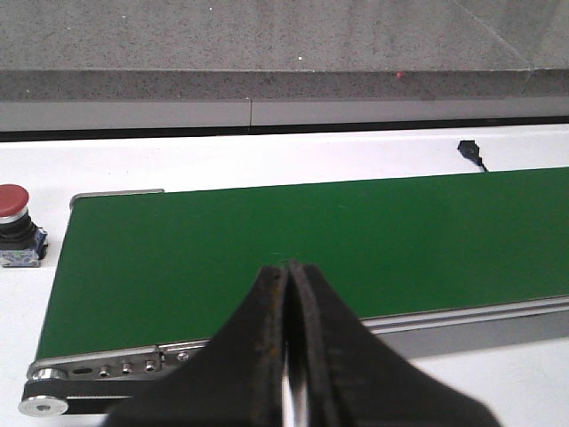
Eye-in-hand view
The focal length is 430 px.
| distance to the spot at (396,269) minus distance to the spot at (31,372) | 80 millimetres. |
| the spot at (122,272) observed depth | 334 millimetres. |
| nearer of the spot at (417,214) and the spot at (351,160) | The spot at (417,214). |
| the spot at (436,342) camera depth | 386 millimetres. |
| depth of the spot at (19,390) | 330 millimetres. |
